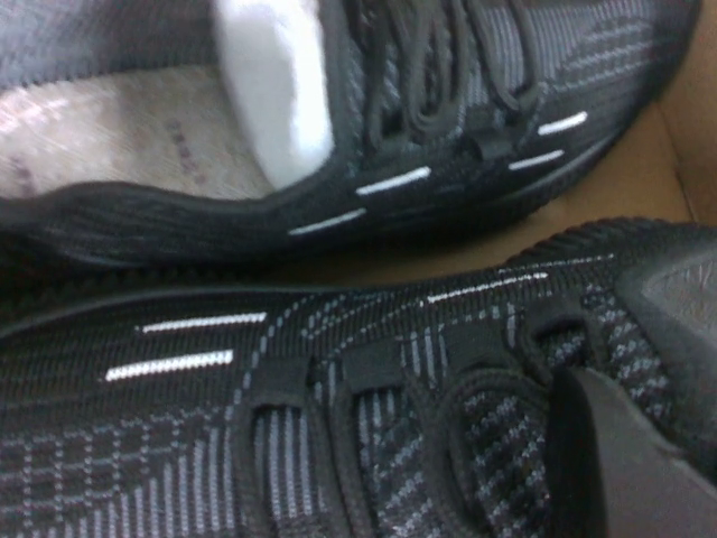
**Quick one: depth of pixel x=621, y=188?
Options: 425 millimetres | 259 millimetres | 700 millimetres**
259 millimetres

**How far would I have to move to get from pixel x=621, y=188 to pixel x=580, y=193 in a straight line?
Options: 16 millimetres | 33 millimetres**
16 millimetres

**Kindly provide the distance between pixel x=582, y=62 and pixel x=329, y=265.
Options: 102 millimetres | 50 millimetres**
102 millimetres

**In this picture, how far from the camera is pixel x=633, y=101?
Options: 106 millimetres | 73 millimetres | 220 millimetres | 152 millimetres**
220 millimetres

**What distance is there between pixel x=612, y=193 and pixel x=315, y=156?
Options: 74 millimetres | 134 millimetres | 41 millimetres | 244 millimetres**
134 millimetres

**How far into the scene is pixel x=580, y=193, counting from the camera?
Options: 257 millimetres | 496 millimetres**
257 millimetres

